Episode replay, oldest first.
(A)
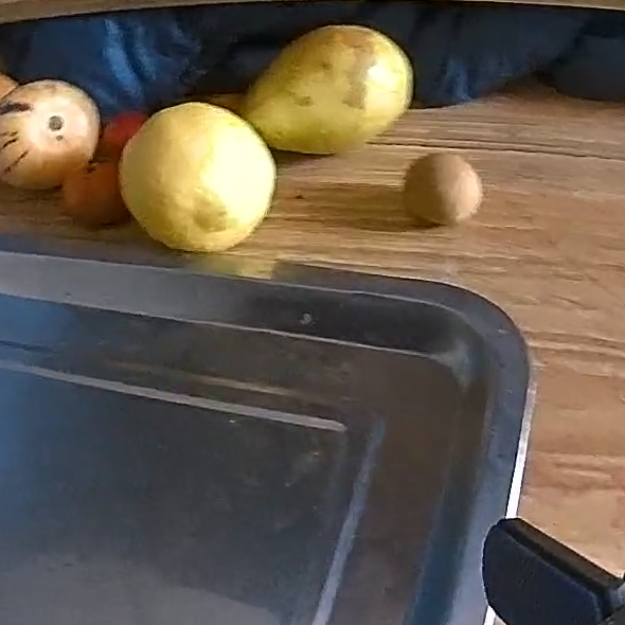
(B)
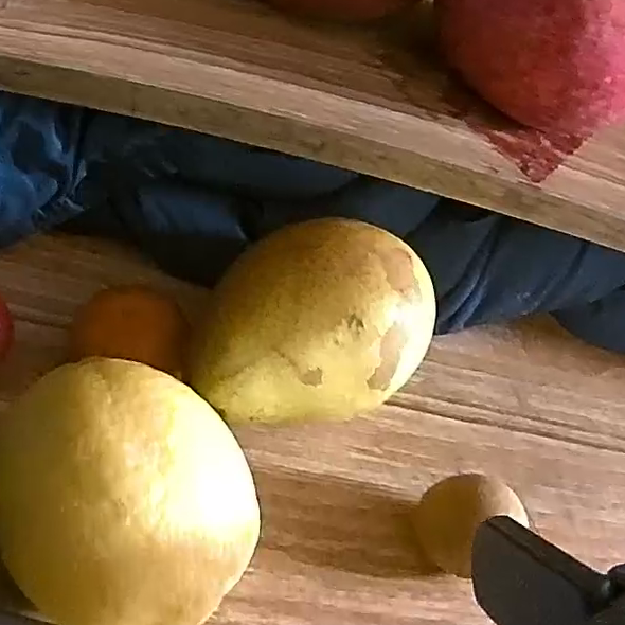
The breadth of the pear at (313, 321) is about 6.0 cm.
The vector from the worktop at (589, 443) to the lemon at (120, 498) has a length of 16.0 cm.
